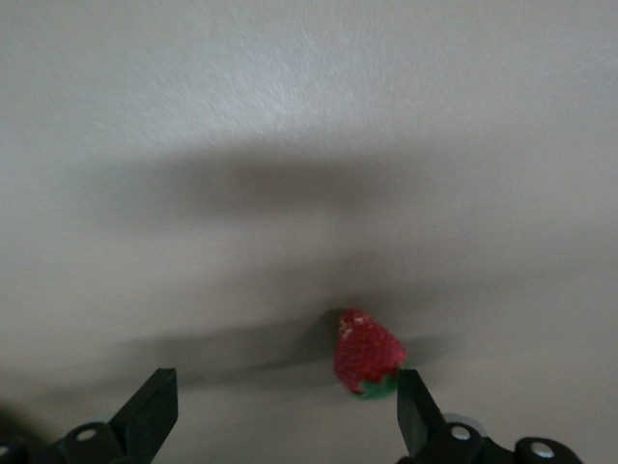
How much farther from the camera is the point at 216,409 than the point at 181,41? Measure in mm. No need to be exact. Leave out the unit.
38

How much farther from the camera is the point at 182,422 than the point at 407,151? Measure in mm. No need to be exact. Leave out the unit.
24

How much farther from the camera is the point at 501,255 than the point at 325,68? Measure in mm. No need to be exact. Leave out the unit.
23

How far into the scene is the point at 536,274, counting from the camera? Measure in mm. No need to be exact. Leave out the unit.
165

What is the Euclidean distance between the point at 536,274 and the point at 216,409? Measure in mm. No need to be exact. Leave out the unit.
157

Next, the distance between the point at 501,255 and the point at 325,68. Measure in mm. No need to be exact. Leave out the unit.
108

